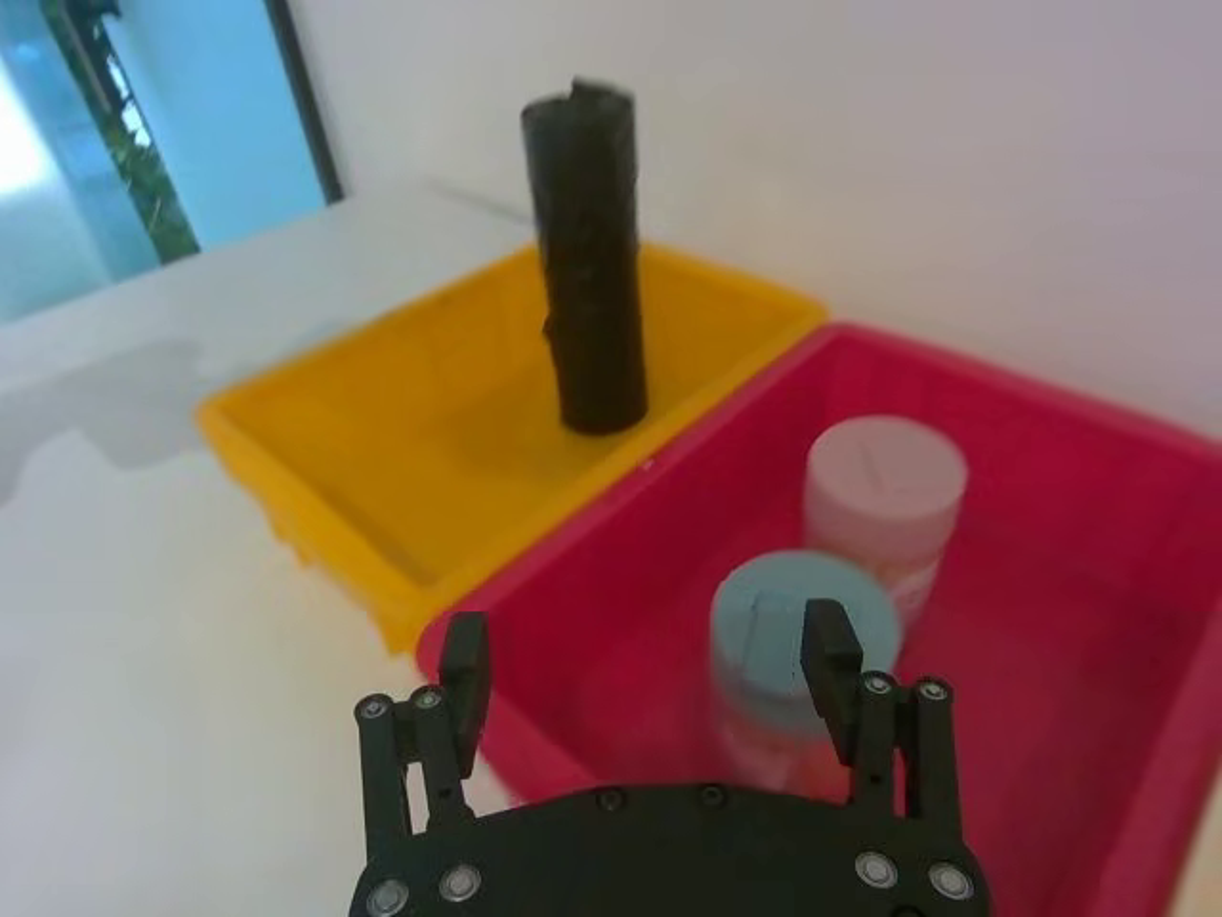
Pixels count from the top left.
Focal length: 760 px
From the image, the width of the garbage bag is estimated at 2 inches.
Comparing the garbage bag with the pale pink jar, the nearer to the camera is the pale pink jar.
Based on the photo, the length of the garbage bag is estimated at 7 inches.
